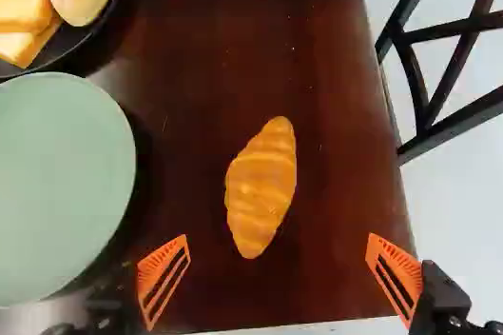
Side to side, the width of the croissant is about 2.5 in.
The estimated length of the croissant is 4.7 in.
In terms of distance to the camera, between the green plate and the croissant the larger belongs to the green plate.
